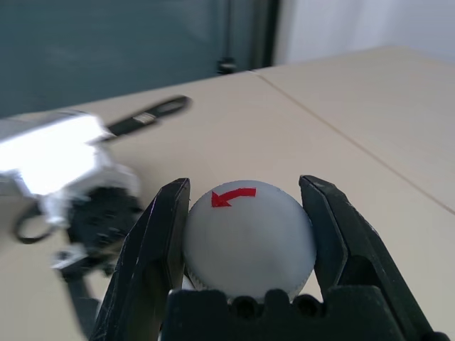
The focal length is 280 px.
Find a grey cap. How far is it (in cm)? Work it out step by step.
Location: (249, 239)
Edges: (183, 240), (313, 240)
Size in pixels = 313 - 183 = 130 px
Physical size ~ 4.7 cm
Depth = focal length * physical size / size in pixels = 280 * 4.7 / 130 = 10.1 cm
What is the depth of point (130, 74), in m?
1.263
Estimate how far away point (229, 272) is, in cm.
9.2
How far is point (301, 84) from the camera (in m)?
0.759
